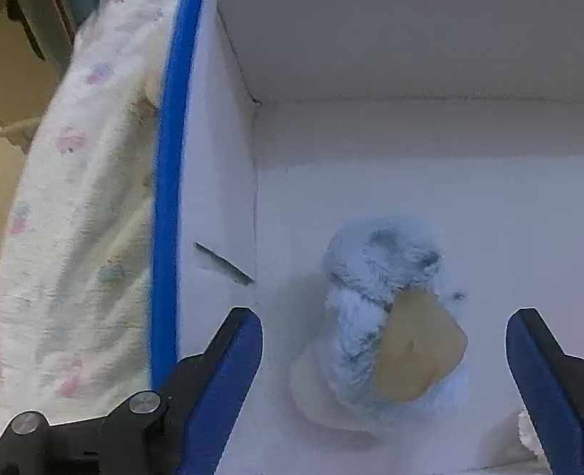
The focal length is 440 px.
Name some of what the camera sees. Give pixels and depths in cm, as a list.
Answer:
- blue plush toy (376, 323): 17.4 cm
- white box (460, 52): 20.0 cm
- tan card tag (418, 353): 15.3 cm

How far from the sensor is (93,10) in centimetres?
42.2

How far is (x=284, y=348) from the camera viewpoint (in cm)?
22.5

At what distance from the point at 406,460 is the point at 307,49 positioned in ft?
0.697

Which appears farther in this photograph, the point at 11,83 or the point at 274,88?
the point at 11,83

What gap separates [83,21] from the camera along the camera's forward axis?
416 millimetres

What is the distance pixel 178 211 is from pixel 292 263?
0.369ft

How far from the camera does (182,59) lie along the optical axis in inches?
5.39

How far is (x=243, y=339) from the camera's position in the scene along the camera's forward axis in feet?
0.356

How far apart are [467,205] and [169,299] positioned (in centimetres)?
17.1

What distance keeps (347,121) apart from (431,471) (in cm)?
19.9

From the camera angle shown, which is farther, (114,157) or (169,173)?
(114,157)

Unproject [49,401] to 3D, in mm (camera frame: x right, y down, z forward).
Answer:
(-154, 102, 232)

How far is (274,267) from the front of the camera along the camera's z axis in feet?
0.775

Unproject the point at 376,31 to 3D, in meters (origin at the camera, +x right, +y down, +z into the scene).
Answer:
(0.037, -0.097, 0.189)

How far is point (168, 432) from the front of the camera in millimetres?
77

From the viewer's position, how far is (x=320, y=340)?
0.182m

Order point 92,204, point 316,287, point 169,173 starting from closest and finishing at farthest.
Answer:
point 169,173
point 316,287
point 92,204
